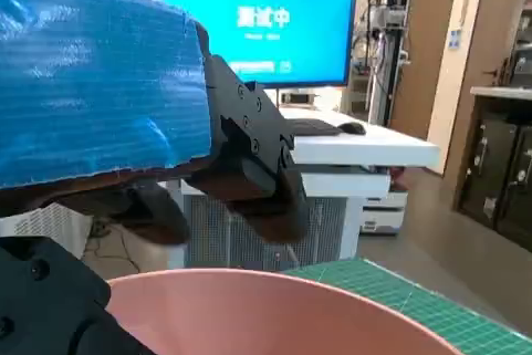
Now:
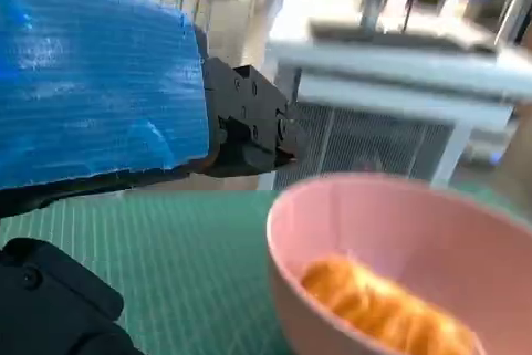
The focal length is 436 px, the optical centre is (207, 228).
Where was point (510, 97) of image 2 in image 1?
[391, 165]
